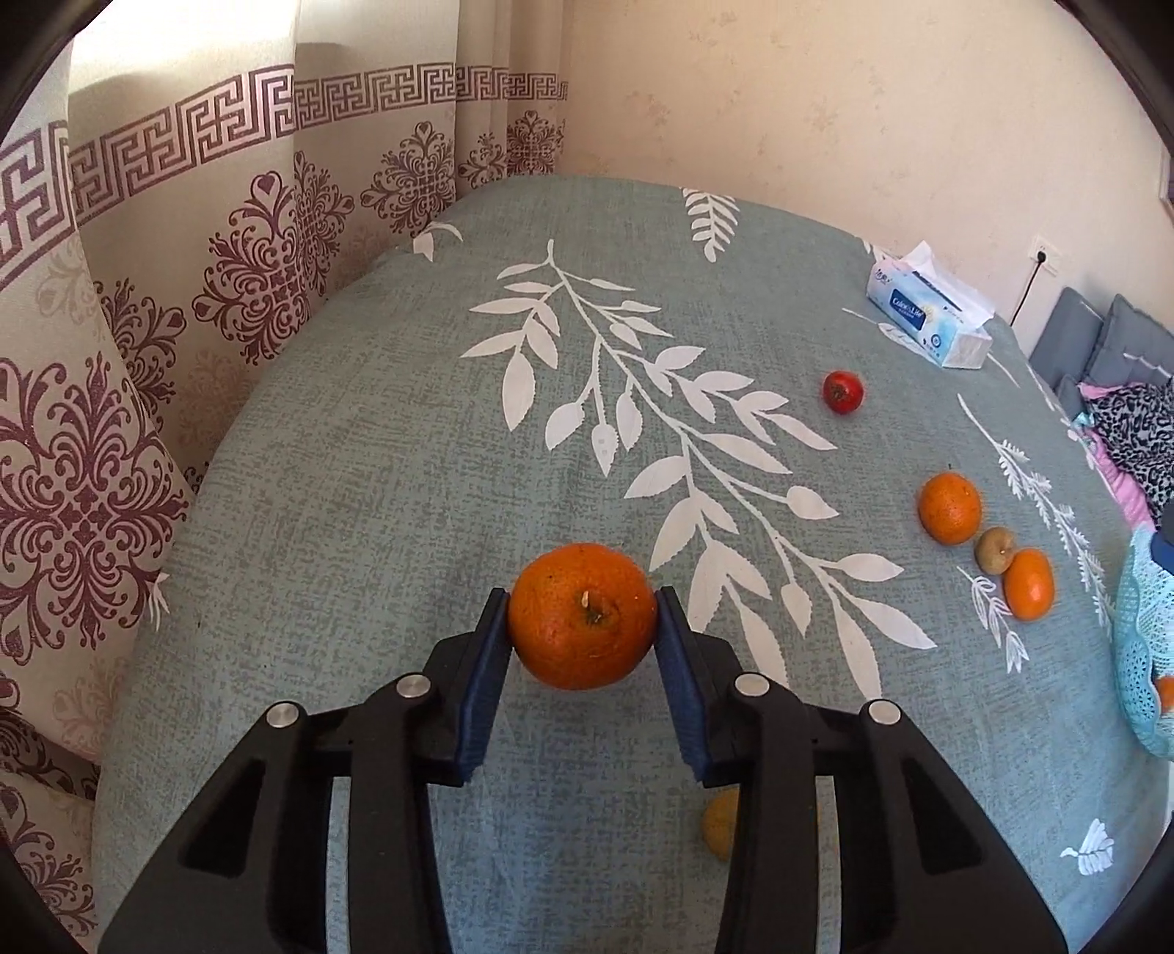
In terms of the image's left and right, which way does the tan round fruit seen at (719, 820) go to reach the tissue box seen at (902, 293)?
Right
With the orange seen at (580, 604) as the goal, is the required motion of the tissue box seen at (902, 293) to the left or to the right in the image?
Left
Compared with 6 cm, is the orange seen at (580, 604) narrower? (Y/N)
Y
